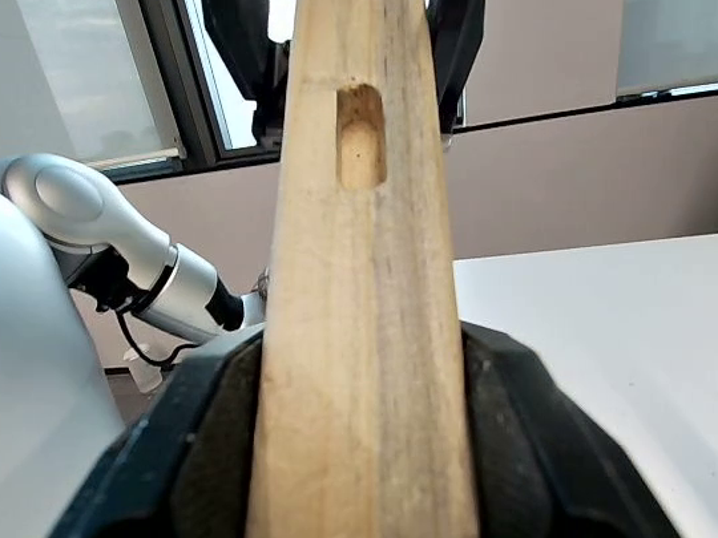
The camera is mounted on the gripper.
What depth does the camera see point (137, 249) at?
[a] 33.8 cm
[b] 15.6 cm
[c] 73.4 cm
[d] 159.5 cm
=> a
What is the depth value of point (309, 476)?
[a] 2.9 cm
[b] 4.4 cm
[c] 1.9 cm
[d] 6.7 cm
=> d
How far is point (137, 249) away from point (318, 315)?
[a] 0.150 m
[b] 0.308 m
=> b
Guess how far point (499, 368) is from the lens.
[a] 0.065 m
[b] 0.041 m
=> a
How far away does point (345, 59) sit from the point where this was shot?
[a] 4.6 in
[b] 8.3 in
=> a
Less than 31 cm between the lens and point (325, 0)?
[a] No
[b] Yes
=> b
